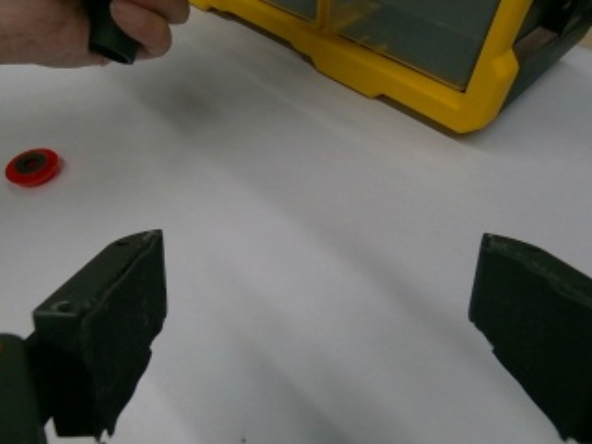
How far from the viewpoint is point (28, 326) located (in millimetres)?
174

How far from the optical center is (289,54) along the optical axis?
0.314m

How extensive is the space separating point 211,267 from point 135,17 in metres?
0.127

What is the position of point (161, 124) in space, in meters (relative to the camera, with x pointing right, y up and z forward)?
(-0.089, 0.064, 0.261)

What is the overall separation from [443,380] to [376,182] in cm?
11.0

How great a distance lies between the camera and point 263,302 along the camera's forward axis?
0.183m

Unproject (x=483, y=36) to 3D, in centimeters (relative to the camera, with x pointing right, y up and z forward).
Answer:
(9.8, 9.7, 21.3)

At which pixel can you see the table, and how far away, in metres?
(276,185), 0.228 metres

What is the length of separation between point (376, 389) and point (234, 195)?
122mm

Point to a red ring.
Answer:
[32, 167]

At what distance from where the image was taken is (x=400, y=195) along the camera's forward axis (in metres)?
0.224

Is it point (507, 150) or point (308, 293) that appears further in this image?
point (507, 150)

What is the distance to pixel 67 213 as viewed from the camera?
0.702 ft

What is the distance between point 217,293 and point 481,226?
0.455 ft

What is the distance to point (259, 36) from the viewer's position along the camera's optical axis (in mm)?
333

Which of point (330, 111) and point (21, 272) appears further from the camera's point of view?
point (330, 111)

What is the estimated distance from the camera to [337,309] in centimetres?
18.1

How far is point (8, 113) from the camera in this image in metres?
0.269

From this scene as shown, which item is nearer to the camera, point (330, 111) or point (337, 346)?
point (337, 346)
